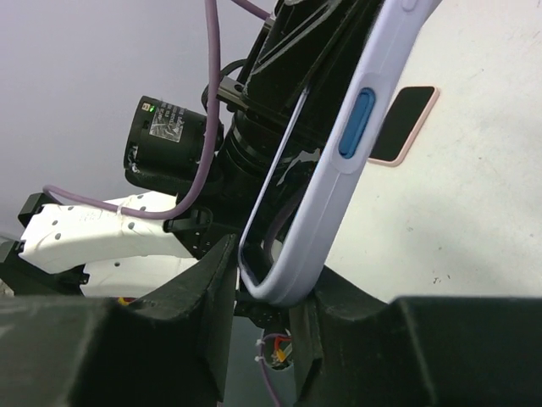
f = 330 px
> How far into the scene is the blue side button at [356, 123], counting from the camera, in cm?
About 8.3 centimetres
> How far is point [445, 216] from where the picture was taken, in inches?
About 17.4 inches
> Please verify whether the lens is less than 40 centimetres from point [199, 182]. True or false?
True
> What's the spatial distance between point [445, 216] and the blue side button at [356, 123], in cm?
About 41.8 centimetres
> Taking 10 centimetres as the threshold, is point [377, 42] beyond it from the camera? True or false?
False
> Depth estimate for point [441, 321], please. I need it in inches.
About 1.3 inches
